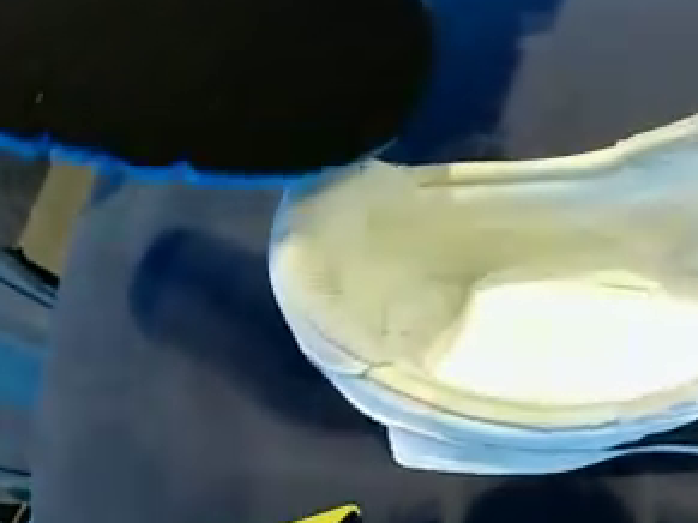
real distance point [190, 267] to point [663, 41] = 302 millimetres
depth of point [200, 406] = 243 millimetres
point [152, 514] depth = 232 millimetres
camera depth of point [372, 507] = 190 millimetres
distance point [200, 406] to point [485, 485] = 146 millimetres
